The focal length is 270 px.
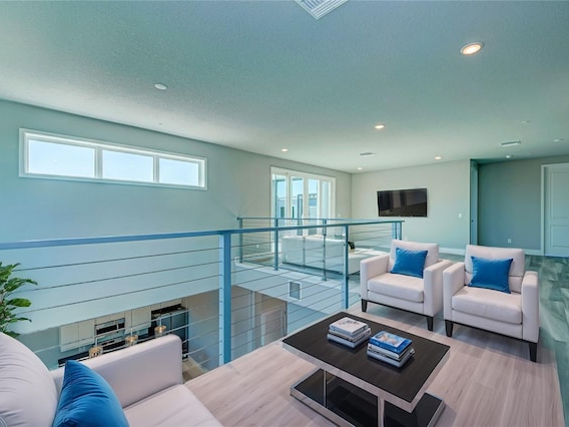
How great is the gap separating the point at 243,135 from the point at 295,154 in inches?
69.6

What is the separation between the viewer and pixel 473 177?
276 inches

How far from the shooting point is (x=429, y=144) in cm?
536

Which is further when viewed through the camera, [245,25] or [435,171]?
[435,171]

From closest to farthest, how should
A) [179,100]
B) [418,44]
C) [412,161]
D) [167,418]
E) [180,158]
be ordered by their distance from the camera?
[167,418] < [418,44] < [179,100] < [180,158] < [412,161]

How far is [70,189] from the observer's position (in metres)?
3.89

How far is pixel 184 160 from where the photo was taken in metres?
5.20

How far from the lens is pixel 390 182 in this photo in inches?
324

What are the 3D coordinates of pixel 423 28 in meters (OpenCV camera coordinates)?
(1.04, -1.38, 2.03)

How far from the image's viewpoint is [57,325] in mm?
3790

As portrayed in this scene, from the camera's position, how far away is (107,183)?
421 centimetres

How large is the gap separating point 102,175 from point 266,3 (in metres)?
3.65

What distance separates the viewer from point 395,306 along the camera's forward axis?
2954mm

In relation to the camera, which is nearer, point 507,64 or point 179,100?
point 507,64

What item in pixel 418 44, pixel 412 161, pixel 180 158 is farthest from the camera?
pixel 412 161

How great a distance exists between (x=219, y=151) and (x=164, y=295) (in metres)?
2.87

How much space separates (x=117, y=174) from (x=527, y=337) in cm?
532

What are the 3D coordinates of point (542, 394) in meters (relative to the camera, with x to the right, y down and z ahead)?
(1.68, 1.17, 1.74)

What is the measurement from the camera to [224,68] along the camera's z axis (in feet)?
8.61

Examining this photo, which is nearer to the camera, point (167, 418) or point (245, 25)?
point (167, 418)

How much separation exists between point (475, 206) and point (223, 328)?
24.4 ft

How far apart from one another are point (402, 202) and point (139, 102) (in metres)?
7.00

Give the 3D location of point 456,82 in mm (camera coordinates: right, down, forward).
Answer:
(1804, -1371, 2833)
